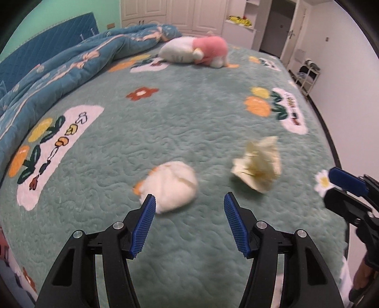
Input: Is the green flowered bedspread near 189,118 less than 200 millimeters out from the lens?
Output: no
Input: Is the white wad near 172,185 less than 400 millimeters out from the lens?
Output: yes
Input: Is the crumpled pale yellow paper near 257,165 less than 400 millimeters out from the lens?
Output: yes
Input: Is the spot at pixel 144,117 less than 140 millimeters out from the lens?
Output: no
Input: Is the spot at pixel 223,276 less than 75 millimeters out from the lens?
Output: no
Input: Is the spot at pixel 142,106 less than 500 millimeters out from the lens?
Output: yes
